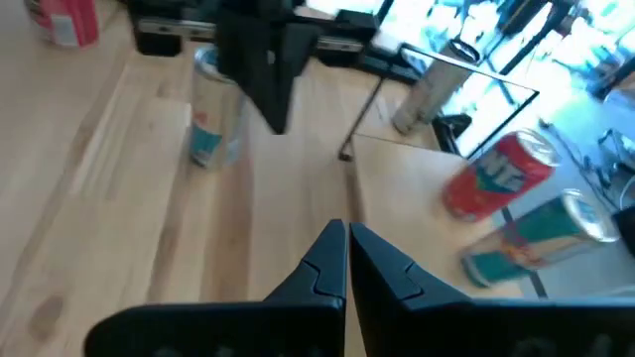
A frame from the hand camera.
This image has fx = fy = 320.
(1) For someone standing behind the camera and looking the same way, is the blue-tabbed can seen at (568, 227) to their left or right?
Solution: right
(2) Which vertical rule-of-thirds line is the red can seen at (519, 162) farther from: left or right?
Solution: left
